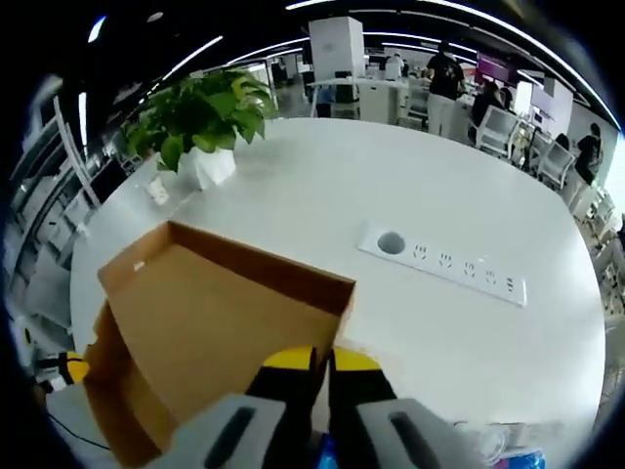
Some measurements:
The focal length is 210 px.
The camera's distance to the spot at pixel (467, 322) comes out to 20.0 centimeters.
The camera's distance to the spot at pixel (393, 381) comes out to 17.6 centimeters.
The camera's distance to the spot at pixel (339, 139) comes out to 56.4 centimeters.
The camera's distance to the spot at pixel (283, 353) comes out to 9.8 centimeters.
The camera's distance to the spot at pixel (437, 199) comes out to 34.8 centimeters.
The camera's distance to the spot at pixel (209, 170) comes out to 41.9 centimeters.
